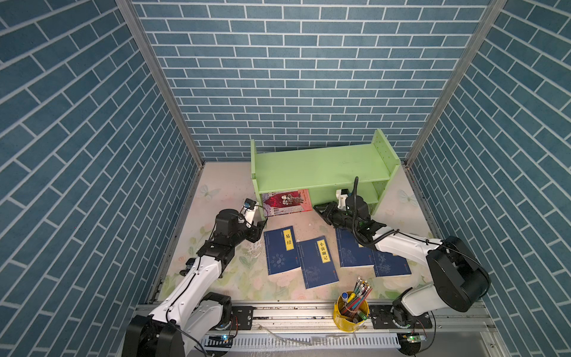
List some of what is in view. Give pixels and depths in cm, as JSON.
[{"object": "red pink Hamlet book", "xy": [279, 203], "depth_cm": 90.8}, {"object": "green wooden shelf", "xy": [321, 170], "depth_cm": 83.7}, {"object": "yellow pen cup", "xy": [351, 310], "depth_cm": 68.9}, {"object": "black corrugated cable", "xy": [371, 242], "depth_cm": 65.8}]
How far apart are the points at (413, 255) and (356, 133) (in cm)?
74.2
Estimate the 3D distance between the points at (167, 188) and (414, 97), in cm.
118.4
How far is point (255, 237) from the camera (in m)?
0.75
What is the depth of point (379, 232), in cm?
65.0
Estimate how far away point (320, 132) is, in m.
1.13
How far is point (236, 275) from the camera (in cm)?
85.5
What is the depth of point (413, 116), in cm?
106.3
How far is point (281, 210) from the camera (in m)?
0.88
